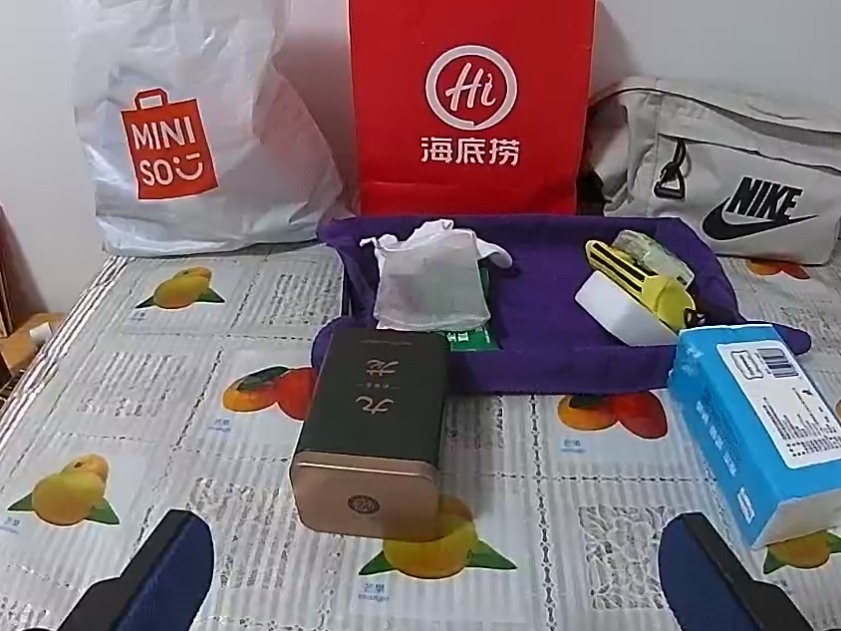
In the camera's frame, what displacement brings the white Miniso bag at pixel x=188, y=99 to where the blue tissue pack at pixel x=766, y=433 is? Give left/right, up/down and forward/back. Measure in mm. A rough figure will do.
right by 414 mm / down by 263 mm / back by 113 mm
quick depth q: does the white plastic bag at pixel x=427, y=283 need to go farther from the cam or closer to the cam to get to the blue tissue pack at pixel x=766, y=433?
closer
To get the grey Nike pouch at pixel x=736, y=168 to the horizontal middle of the wrist-camera image, which way does it need to be moved sideways?
left
From the camera's view, does the dark tin box at pixel x=373, y=433 sit to the right or to the left of the grey Nike pouch at pixel x=736, y=168?
left
With the blue tissue pack at pixel x=766, y=433 as the goal, is the required motion of the white sponge at pixel x=622, y=303 to the left or to the right in the image?
right
What depth direction, closer to the camera or farther from it, takes the dark tin box at pixel x=373, y=433 to the white plastic bag at pixel x=427, y=283?
farther
Which way in the image, up or down, should the robot move the white Miniso bag at pixel x=188, y=99 to put it at the white plastic bag at pixel x=427, y=283?
down
